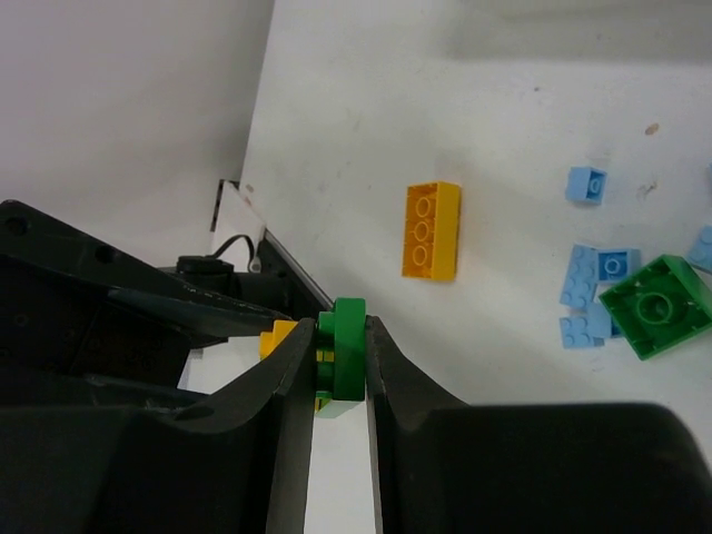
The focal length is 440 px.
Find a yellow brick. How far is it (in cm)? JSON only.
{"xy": [432, 230], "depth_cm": 28.2}
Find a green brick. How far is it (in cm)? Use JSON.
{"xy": [656, 306], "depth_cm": 17.6}
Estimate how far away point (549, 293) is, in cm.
23.6
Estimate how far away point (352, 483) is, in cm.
37.6
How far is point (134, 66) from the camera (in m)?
0.592
